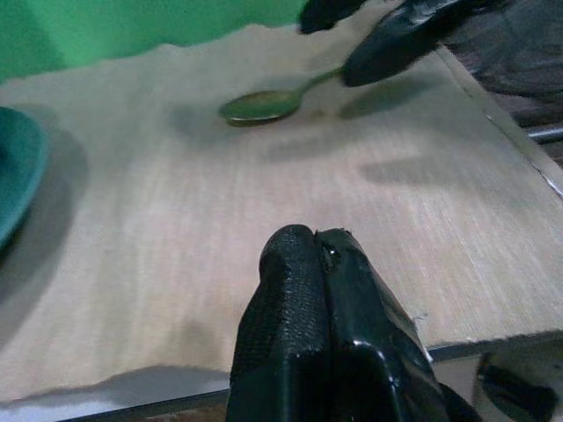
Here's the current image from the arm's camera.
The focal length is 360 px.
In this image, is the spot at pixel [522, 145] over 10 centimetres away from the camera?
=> Yes.
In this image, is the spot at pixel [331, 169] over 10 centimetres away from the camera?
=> Yes.
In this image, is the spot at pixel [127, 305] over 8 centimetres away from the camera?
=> Yes.
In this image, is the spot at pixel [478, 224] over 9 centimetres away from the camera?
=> Yes.
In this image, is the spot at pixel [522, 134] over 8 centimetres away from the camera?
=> Yes.
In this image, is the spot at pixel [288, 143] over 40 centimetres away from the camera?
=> No.
